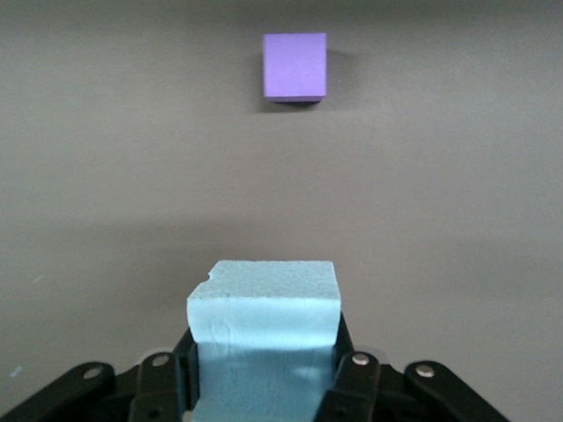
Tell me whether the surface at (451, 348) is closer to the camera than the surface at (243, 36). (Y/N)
N
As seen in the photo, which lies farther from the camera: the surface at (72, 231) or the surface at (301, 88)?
the surface at (72, 231)
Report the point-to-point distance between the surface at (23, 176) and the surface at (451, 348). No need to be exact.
604 mm
